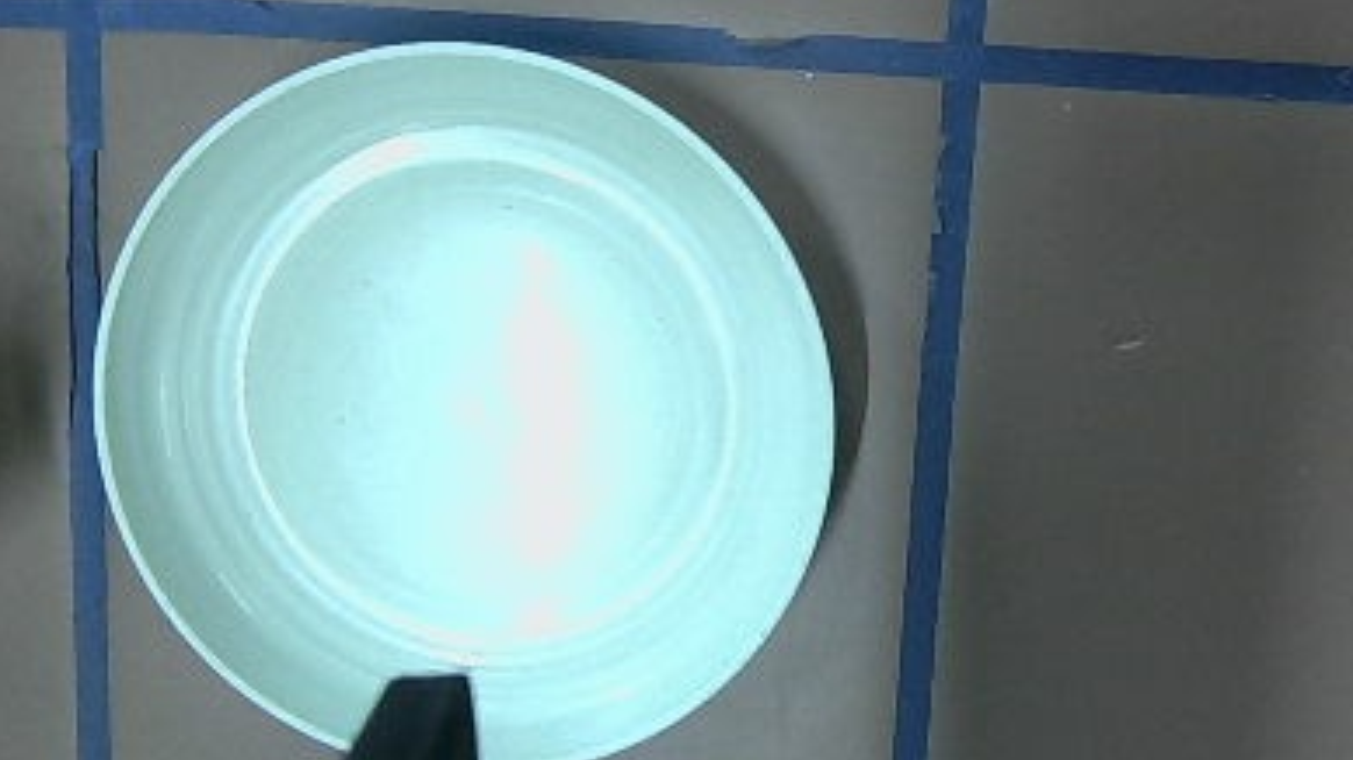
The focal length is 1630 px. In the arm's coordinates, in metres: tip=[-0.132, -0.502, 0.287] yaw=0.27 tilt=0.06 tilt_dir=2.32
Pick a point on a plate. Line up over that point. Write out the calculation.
Plate: pixel (465, 395)
Spot straight below the gripper: (942, 292)
Gap right in the image: about -0.131 m
Gap up in the image: about -0.027 m
Image right, in the arm's axes = (cos(yaw), sin(yaw)) = (cos(0.27), sin(0.27)) = (0.964, 0.267)
Image up, in the arm's axes = (-sin(yaw), cos(yaw)) = (-0.267, 0.964)
Move = gap right * image right + gap up * image up = -0.131 * (0.964, 0.267) + (-0.027) * (-0.267, 0.964) = (-0.119, -0.061) m
Target = tip + move = (-0.132, -0.502) + (-0.119, -0.061) = (-0.251, -0.563) m
Distance to move = sqrt((-0.119)^2 + (-0.061)^2) = 0.134 m
Lined up to begin with (within 0.02 m)? 0.134 >= 0.02, so no
